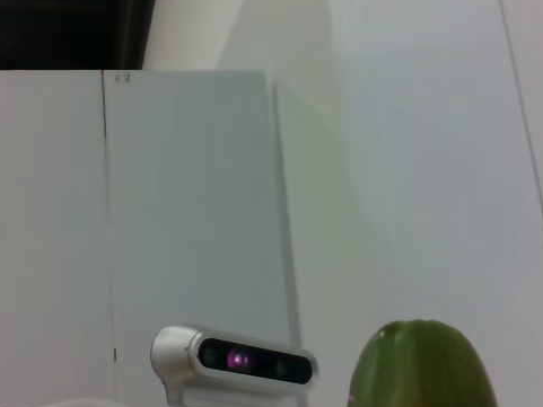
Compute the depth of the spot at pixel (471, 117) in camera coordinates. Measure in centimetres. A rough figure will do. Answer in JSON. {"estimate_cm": 74}
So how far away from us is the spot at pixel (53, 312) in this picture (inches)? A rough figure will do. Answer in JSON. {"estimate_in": 47}
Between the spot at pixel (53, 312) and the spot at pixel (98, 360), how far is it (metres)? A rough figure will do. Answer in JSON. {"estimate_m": 0.12}
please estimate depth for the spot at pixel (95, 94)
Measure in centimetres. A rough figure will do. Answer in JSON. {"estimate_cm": 131}
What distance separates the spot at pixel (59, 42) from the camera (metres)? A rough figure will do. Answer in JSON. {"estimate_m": 3.15}
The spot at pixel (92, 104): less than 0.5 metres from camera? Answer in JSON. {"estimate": false}
